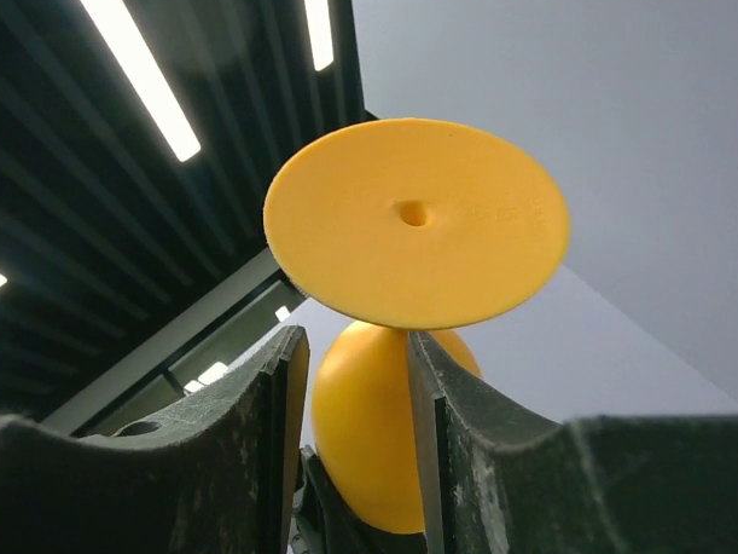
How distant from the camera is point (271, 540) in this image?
0.10 m

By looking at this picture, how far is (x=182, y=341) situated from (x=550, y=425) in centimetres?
305.9

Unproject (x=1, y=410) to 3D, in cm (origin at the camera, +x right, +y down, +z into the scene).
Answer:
(-189.3, 68.8, 242.6)

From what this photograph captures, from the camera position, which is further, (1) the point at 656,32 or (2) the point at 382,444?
(1) the point at 656,32

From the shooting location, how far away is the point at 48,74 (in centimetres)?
153.1

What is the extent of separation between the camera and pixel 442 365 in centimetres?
10.6

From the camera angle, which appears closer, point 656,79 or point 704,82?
point 704,82

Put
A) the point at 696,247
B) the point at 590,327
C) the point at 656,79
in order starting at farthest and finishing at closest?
the point at 590,327 → the point at 696,247 → the point at 656,79

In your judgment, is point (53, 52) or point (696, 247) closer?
point (696, 247)

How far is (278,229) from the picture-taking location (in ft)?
0.36

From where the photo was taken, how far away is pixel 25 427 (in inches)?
1.41

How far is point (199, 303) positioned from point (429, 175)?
3.05 metres

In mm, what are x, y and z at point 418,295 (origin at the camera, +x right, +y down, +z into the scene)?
(10, 4, 101)

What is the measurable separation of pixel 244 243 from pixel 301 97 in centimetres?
99.1

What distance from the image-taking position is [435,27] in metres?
0.78

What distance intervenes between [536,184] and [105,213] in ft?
7.53

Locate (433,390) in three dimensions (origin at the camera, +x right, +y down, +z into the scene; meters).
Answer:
(0.012, 0.022, 0.092)

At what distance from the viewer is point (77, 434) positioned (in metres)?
2.68

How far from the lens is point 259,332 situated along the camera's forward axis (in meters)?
2.99

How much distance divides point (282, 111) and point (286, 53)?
302 mm

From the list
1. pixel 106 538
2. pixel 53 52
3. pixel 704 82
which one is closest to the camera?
pixel 106 538

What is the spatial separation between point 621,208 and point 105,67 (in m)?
1.70

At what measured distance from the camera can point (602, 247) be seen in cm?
84.8
